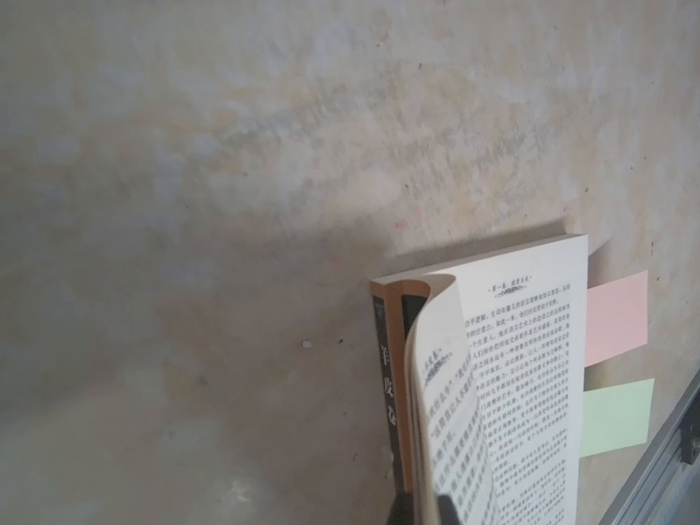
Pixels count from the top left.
> What depth does the camera see point (680, 402) at? (in cm) Format: JSON
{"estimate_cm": 34.7}
> Distance of point (668, 179) from the lens? (in cm) Format: JSON
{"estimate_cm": 26.4}
> How far is point (148, 313) away from point (13, 59)? (in cm) Format: JSON
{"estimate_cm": 6.4}
